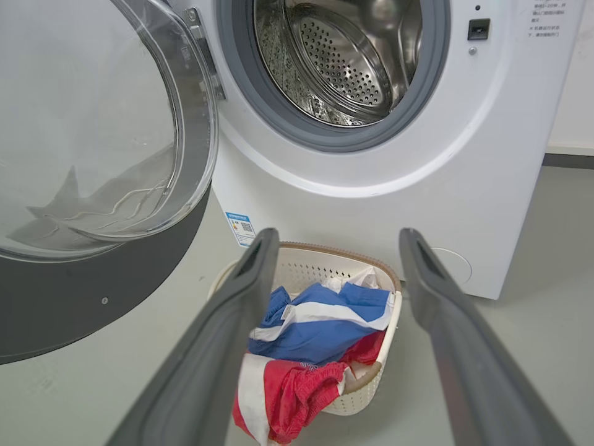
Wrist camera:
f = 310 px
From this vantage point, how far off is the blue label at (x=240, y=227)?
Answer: 771 mm or so.
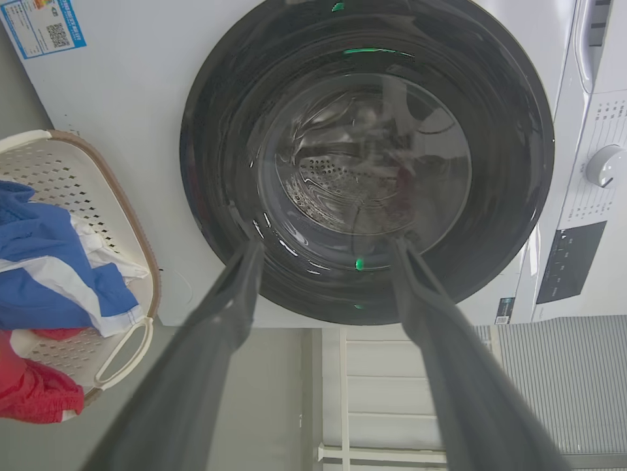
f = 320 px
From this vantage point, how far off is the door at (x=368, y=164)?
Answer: 486 mm or so.
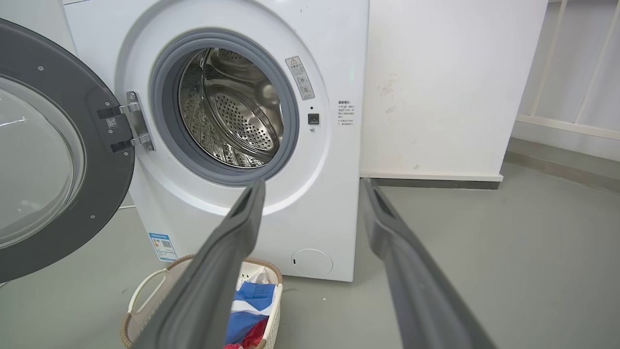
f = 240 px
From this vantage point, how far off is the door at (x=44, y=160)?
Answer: 424 mm or so.
